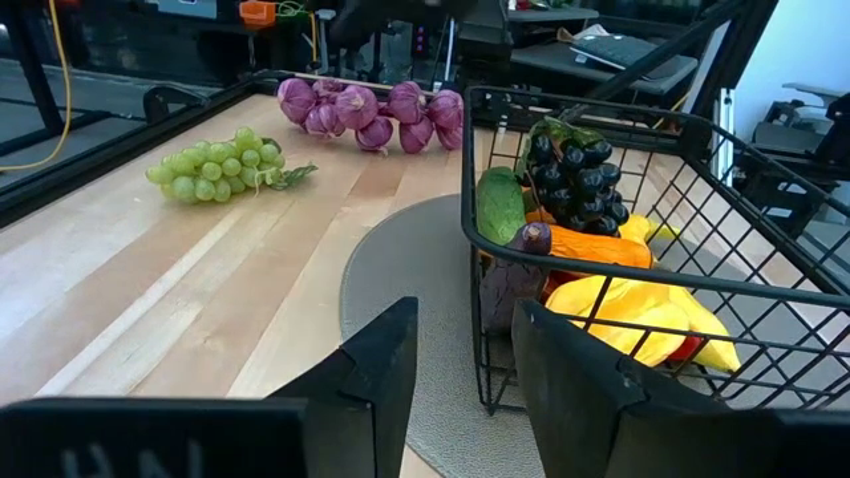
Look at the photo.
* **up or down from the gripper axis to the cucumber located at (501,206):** down
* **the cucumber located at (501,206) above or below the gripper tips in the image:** above
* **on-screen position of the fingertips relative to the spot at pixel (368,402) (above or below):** above
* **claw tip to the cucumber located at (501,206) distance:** 22.2 cm
